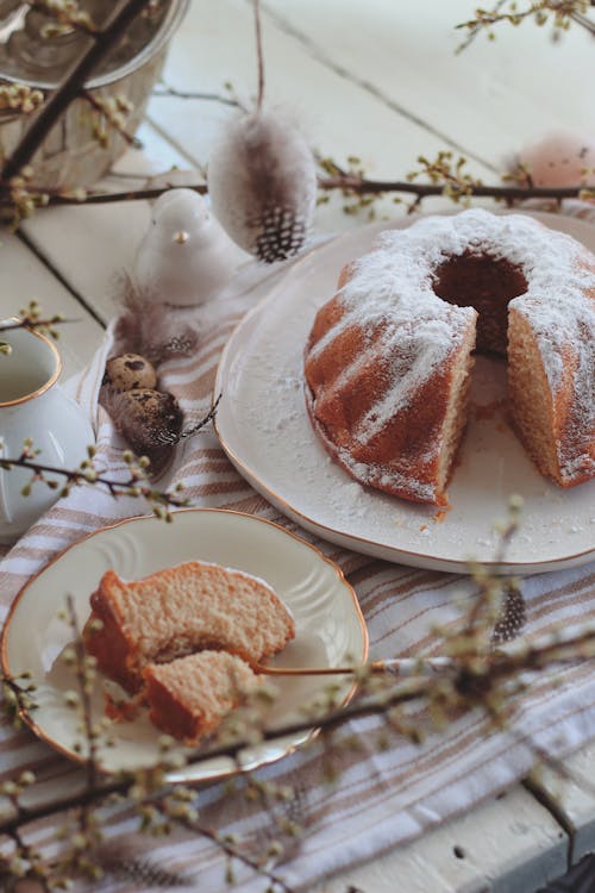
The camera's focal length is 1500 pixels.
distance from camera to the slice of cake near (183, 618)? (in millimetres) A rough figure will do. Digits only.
630
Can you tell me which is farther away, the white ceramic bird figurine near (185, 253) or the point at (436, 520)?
white ceramic bird figurine near (185, 253)
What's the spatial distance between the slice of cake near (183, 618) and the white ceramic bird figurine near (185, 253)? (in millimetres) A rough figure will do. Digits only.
263
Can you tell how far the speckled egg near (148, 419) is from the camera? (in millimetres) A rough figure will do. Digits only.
736
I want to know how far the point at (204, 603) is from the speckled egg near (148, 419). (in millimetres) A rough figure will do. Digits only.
132
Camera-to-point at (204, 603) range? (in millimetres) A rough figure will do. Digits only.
637
